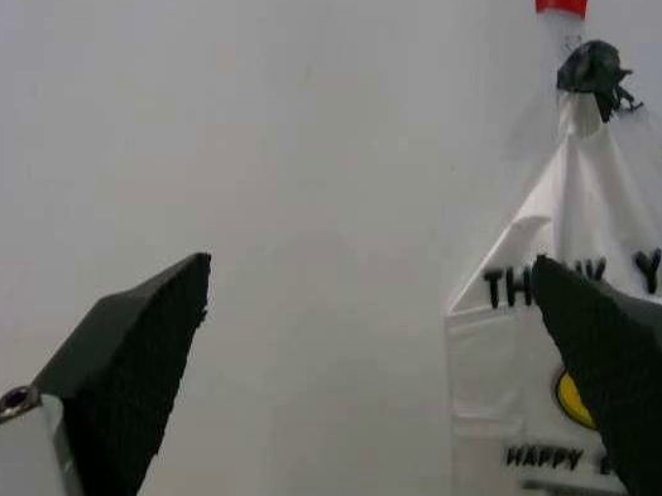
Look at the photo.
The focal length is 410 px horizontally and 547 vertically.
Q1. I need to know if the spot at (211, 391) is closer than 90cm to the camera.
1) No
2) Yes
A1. 2)

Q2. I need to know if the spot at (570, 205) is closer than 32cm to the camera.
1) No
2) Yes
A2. 1)

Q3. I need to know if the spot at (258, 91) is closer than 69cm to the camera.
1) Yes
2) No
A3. 1)

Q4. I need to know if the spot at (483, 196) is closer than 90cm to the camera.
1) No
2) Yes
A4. 2)

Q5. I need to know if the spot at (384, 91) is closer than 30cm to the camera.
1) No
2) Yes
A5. 1)

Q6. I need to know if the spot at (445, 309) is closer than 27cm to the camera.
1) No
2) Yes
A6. 1)

